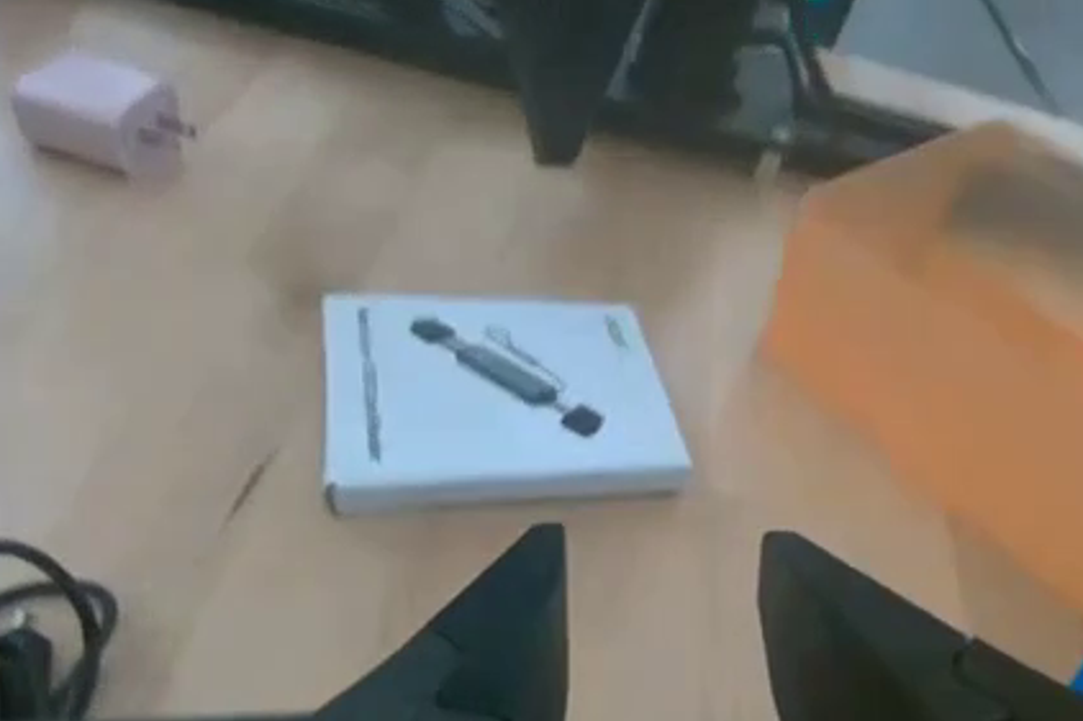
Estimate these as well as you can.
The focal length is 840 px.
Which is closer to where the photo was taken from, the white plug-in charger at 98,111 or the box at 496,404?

the box

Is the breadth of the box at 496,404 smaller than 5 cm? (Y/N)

N

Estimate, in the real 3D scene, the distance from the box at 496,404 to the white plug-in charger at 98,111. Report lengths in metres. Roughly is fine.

0.20 m

